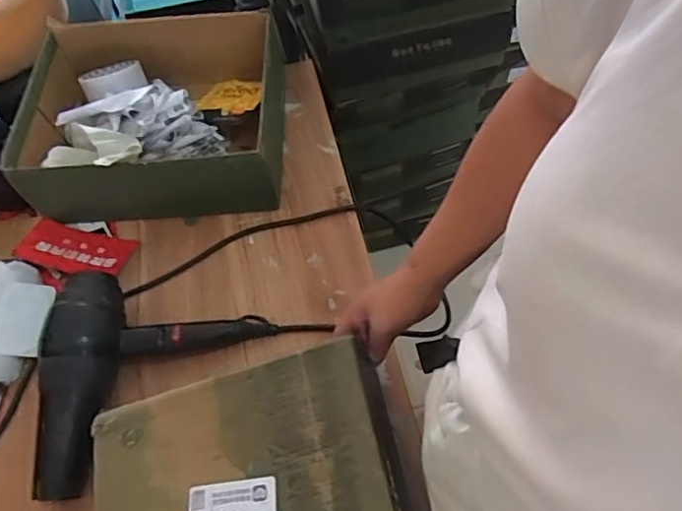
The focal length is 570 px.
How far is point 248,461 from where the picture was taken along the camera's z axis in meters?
0.508

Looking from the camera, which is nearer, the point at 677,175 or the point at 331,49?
the point at 677,175

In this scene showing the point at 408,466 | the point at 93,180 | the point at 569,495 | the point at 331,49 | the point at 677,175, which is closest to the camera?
the point at 677,175

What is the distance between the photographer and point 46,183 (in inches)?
28.08

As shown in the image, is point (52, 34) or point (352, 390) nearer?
point (352, 390)

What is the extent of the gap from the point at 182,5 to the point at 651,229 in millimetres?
1662

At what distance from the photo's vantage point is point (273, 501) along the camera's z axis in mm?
491

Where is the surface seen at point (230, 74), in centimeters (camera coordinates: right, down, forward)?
(-17.1, -28.4, 88.5)

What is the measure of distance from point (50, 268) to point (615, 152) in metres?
0.729

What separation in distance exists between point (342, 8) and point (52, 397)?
649mm

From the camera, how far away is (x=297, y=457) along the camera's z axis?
501 millimetres

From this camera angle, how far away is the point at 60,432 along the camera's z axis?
63.0cm

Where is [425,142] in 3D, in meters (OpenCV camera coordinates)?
(0.185, -0.249, 1.223)

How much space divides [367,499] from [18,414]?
45.7 cm

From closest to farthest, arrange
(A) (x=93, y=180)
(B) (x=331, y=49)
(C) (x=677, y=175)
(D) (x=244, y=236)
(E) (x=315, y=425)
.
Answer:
(C) (x=677, y=175) < (E) (x=315, y=425) < (A) (x=93, y=180) < (D) (x=244, y=236) < (B) (x=331, y=49)

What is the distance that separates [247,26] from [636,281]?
73.7 cm

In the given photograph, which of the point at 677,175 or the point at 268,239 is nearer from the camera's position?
the point at 677,175

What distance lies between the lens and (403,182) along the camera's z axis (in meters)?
1.330

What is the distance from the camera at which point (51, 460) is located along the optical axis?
24.68 inches

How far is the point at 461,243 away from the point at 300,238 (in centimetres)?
29.1

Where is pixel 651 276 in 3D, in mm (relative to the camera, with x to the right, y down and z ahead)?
(115, 7, 208)

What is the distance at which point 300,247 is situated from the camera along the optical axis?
0.760 meters

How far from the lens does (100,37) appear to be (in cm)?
82.0
